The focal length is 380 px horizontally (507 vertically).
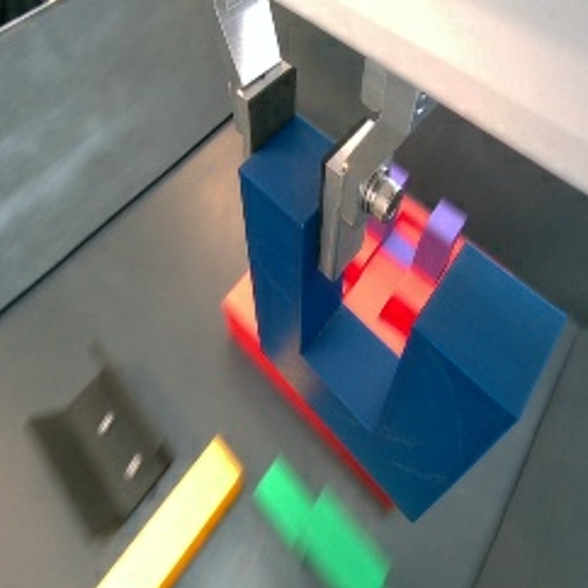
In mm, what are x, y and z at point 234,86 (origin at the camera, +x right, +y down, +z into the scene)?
(-20, -52, 125)

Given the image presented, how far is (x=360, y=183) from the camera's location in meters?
0.109

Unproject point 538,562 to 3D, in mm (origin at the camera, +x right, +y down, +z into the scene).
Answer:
(209, 172, 326)

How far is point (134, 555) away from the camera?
320mm

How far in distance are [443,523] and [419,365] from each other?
32.2 centimetres

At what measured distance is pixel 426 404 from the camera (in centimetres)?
11.7

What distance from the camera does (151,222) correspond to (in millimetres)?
529

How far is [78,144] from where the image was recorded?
504mm

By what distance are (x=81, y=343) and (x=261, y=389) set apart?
0.731 ft

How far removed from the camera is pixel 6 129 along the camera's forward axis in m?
0.461

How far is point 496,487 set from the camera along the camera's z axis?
38.8 centimetres

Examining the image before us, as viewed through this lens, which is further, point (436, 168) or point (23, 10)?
point (23, 10)

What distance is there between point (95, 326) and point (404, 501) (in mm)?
412

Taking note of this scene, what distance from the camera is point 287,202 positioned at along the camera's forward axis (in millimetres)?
124

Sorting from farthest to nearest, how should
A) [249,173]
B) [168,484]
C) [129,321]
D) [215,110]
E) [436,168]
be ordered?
[215,110]
[436,168]
[129,321]
[168,484]
[249,173]

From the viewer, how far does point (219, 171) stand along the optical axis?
0.573 meters

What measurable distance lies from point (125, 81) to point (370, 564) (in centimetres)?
54.7

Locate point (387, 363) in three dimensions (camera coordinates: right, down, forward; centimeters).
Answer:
(4.2, 2.4, 17.3)

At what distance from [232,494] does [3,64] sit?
18.95 inches

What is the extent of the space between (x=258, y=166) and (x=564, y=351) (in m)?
0.477

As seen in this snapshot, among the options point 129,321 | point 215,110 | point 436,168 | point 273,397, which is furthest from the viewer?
point 215,110

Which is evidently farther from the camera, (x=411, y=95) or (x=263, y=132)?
(x=263, y=132)

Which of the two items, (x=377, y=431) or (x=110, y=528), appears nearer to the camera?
(x=377, y=431)
